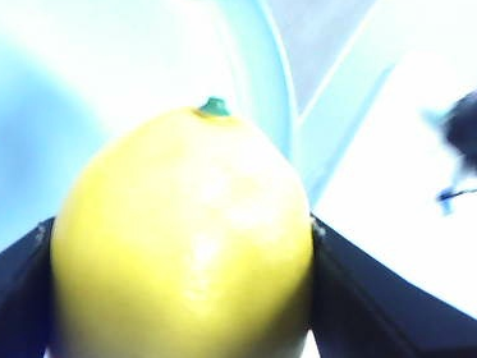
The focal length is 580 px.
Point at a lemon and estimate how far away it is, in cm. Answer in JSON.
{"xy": [183, 238], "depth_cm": 9.7}
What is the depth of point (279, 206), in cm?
10.6
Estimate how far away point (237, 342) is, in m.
0.10
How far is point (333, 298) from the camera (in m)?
0.11
